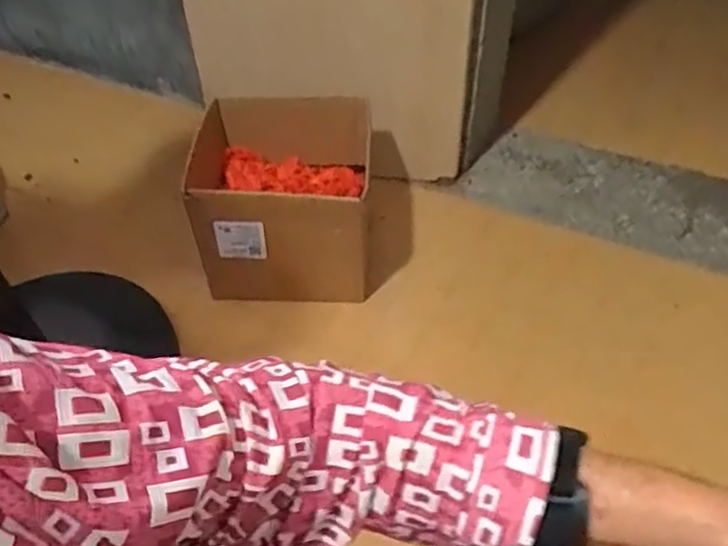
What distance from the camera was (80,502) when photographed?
227 millimetres

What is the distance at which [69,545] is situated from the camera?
0.753ft

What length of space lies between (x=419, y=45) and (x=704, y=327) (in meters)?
0.697

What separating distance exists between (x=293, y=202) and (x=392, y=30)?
0.340 meters

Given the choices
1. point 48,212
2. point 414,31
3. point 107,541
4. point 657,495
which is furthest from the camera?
point 48,212

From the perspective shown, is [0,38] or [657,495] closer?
[657,495]

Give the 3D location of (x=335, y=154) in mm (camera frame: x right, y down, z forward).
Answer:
(-58, -242, 1354)

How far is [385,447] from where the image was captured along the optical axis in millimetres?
325

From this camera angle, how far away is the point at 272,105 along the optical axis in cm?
118.4

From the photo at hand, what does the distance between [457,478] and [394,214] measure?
1.167 metres

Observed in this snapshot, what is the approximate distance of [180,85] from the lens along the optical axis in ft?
4.740

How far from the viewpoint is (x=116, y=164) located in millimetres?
1374

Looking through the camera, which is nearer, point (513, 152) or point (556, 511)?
point (556, 511)

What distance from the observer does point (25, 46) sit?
4.909ft

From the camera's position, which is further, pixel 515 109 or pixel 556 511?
pixel 515 109

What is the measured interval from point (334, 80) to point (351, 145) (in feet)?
0.511

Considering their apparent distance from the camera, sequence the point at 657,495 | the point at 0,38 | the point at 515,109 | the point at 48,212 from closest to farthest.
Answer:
the point at 657,495, the point at 48,212, the point at 0,38, the point at 515,109

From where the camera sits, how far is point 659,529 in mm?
305

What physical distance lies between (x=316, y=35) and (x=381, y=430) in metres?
0.821

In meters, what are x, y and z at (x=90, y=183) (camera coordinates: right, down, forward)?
(-0.581, -0.191, 1.391)

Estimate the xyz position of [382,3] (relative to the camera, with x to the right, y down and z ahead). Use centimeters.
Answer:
(2.7, -40.6, 100.4)

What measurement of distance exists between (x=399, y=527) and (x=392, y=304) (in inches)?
36.14

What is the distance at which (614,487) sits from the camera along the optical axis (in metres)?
0.314
